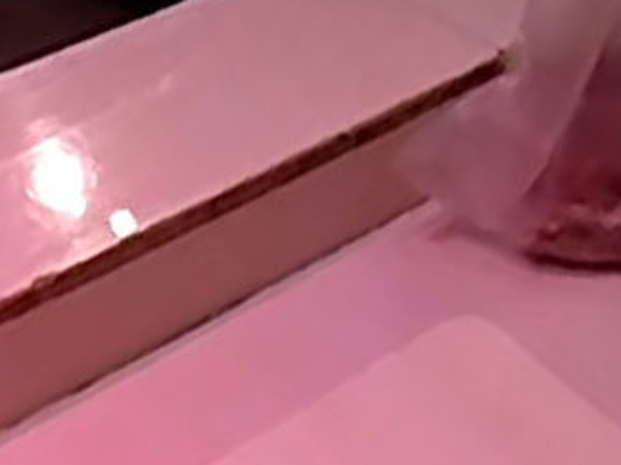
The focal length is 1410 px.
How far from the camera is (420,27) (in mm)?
752

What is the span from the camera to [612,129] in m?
0.656

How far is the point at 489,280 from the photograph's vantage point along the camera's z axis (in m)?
0.690

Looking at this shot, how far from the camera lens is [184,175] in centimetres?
70.7

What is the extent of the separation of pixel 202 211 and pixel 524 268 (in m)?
0.155

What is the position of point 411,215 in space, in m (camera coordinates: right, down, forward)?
(0.049, -0.009, 0.698)

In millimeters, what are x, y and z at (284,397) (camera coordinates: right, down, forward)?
(-11, 74, 641)

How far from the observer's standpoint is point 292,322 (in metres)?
0.668

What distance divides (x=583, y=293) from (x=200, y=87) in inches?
9.22

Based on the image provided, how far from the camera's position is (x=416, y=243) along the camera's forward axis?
2.291 ft

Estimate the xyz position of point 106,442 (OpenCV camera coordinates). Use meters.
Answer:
(-0.087, 0.092, 0.635)

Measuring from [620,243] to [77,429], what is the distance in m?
0.260

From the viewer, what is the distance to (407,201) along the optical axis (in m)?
0.696

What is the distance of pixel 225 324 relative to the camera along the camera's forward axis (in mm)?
673

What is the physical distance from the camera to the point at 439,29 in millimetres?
747
